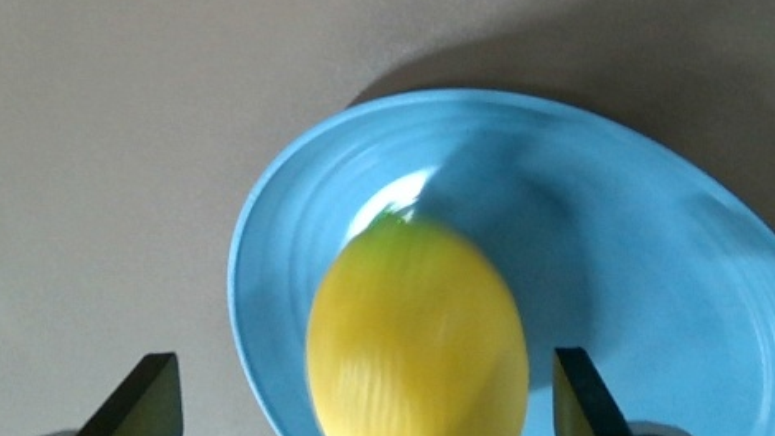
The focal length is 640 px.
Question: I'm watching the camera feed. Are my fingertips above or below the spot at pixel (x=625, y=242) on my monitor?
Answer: In the frame, the fingertips are below the spot at pixel (x=625, y=242).

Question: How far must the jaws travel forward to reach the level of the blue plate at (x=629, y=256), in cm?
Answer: Approximately 2.4 cm.

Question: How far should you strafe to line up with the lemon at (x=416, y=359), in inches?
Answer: Close to 0.5 in to the right.

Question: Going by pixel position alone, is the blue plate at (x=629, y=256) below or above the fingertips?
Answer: The blue plate at (x=629, y=256) appears above the fingertips in the image.

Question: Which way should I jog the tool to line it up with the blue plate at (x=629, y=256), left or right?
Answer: For the blue plate at (x=629, y=256), it's right.

